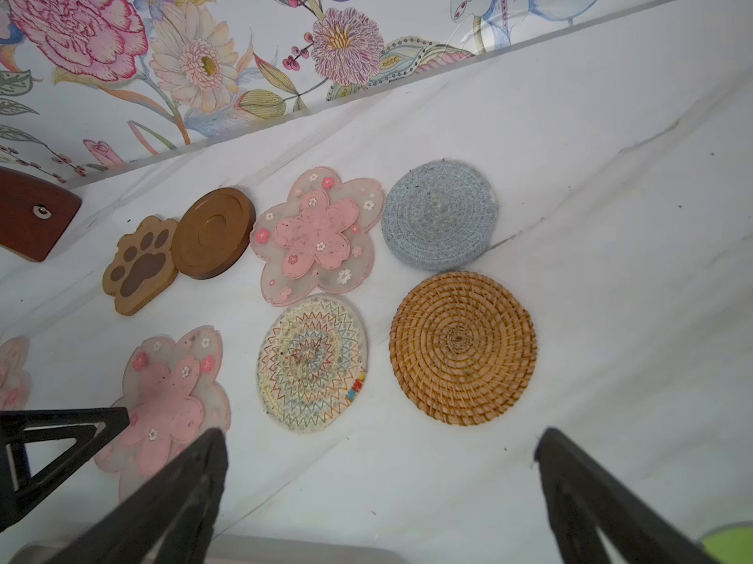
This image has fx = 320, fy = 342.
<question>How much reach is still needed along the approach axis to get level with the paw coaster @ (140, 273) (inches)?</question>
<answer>11.1 inches</answer>
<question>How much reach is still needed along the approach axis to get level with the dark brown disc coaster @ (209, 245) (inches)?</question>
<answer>10.8 inches</answer>
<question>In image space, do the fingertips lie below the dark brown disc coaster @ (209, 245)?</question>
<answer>yes</answer>
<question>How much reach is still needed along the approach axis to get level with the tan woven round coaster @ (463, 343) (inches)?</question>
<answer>4.9 inches</answer>
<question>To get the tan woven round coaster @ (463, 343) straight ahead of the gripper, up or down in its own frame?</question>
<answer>down</answer>
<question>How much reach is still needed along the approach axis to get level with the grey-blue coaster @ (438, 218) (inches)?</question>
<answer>8.2 inches</answer>
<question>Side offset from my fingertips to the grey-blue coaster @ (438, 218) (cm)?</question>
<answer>5.7 centimetres right</answer>
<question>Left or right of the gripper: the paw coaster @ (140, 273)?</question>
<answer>left</answer>
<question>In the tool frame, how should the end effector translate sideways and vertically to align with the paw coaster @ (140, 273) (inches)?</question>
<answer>11.2 inches left and 3.6 inches down</answer>
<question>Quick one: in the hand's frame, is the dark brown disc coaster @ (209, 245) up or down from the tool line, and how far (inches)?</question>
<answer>2.2 inches down</answer>
